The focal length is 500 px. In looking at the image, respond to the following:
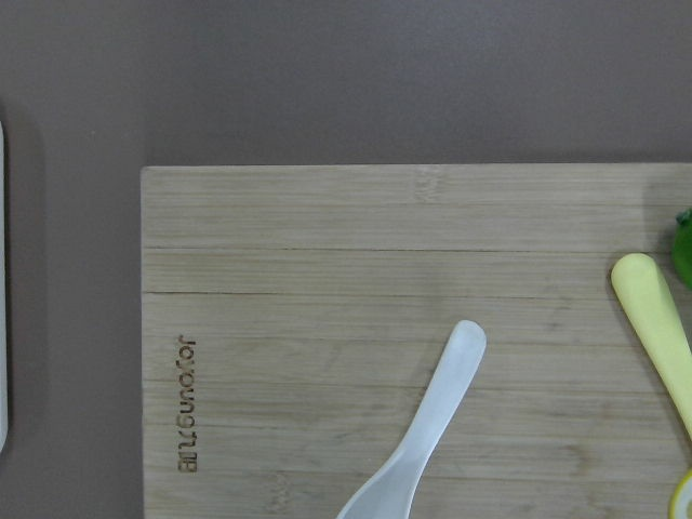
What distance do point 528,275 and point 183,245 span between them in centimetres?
17.2

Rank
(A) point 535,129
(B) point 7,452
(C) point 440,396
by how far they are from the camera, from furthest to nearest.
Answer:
(B) point 7,452 → (A) point 535,129 → (C) point 440,396

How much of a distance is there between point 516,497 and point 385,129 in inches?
7.71

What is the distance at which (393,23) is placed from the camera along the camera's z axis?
255 mm

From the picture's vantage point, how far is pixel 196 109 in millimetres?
262

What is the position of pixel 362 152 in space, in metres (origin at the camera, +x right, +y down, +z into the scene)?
(0.008, -0.054, 0.258)

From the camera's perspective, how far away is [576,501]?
0.245m

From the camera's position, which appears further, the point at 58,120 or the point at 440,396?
the point at 58,120

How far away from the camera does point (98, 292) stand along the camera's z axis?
0.267 m

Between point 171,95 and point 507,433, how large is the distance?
0.243m

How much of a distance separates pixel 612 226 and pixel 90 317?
0.270 m

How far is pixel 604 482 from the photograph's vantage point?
244 millimetres

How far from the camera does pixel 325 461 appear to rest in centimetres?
25.3

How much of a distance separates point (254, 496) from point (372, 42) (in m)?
0.240

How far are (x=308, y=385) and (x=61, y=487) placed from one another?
15.1 cm

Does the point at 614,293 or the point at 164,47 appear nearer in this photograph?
the point at 614,293

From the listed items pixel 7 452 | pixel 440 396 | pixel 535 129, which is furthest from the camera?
pixel 7 452

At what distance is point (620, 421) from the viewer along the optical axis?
242 millimetres

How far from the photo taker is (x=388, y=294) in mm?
247

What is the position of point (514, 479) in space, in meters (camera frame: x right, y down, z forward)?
(0.082, 0.110, 0.247)

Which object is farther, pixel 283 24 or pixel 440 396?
pixel 283 24

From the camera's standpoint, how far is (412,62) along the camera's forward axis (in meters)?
0.254

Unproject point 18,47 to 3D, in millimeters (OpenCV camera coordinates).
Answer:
(-175, -112, 264)
